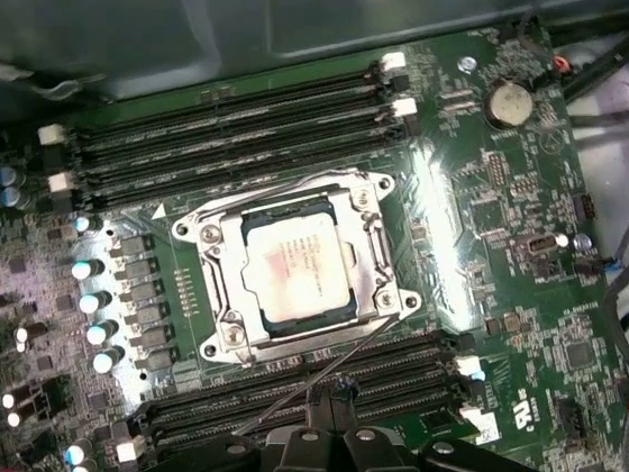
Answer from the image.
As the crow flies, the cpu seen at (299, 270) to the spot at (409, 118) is 8.2 cm.
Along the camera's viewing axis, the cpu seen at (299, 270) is 19.8 cm out.
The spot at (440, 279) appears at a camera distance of 21.1 cm.
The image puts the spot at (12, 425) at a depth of 18.3 cm.
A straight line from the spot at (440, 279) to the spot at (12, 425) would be 19.8 cm long.
